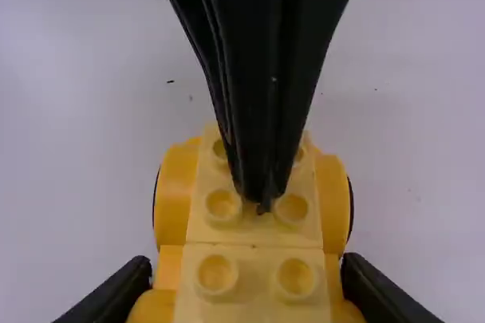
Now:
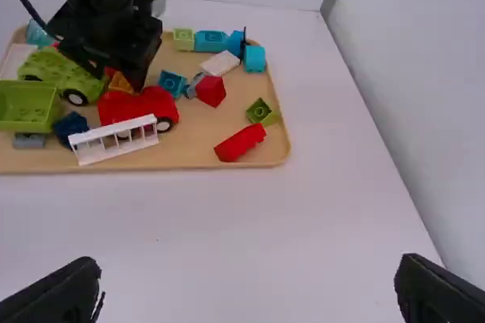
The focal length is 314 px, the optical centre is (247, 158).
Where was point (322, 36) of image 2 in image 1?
out of view
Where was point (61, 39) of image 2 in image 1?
moved
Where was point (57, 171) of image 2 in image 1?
out of view
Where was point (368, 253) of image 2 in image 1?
out of view
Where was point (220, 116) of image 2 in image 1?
out of view
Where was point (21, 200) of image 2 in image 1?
out of view
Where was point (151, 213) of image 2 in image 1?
out of view
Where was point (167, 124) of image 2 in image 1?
out of view
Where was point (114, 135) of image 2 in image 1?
out of view
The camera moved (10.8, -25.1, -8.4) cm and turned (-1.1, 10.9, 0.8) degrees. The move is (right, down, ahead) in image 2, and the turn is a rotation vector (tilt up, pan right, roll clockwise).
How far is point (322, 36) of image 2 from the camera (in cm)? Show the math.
In image 1: out of view, so can't triangulate
Depth by eye ≈ 64.0 cm
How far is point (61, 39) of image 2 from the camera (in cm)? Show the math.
In image 1: it moved, so can't triangulate
Depth by eye ≈ 32.4 cm
